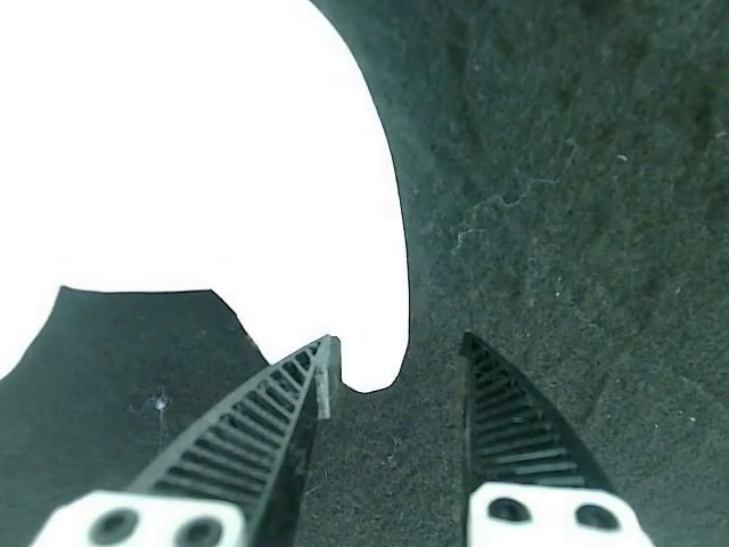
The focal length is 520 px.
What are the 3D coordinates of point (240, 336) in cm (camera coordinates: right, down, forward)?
(-3.5, 2.1, 15.3)

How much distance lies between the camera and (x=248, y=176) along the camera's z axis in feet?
0.441

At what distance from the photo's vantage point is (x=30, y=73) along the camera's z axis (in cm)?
13.4

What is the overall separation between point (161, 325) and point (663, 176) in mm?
145

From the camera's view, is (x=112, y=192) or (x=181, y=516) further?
(x=112, y=192)

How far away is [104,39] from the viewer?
0.130 metres

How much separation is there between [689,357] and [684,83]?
0.257 ft

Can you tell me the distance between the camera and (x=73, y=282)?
0.147 metres

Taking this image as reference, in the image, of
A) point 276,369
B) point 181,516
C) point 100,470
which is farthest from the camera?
point 100,470

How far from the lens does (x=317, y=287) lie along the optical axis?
14.2 cm

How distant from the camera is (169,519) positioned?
2.96 inches

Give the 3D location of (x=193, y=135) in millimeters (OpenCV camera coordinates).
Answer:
(-42, -34, 133)

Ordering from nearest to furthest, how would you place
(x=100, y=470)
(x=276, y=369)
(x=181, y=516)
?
(x=181, y=516)
(x=276, y=369)
(x=100, y=470)

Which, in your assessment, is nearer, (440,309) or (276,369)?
(276,369)

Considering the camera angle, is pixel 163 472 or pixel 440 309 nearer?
pixel 163 472

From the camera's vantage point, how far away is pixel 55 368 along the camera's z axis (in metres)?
0.162

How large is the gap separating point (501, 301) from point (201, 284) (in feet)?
0.281

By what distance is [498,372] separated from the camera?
0.372 feet

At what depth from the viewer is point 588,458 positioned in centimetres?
8.9

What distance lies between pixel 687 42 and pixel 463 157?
57 millimetres

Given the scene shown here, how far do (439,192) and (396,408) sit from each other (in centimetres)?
7.0

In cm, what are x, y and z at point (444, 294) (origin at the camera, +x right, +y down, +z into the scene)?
(2.5, 0.8, 14.8)

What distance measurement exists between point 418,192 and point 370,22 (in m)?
0.043
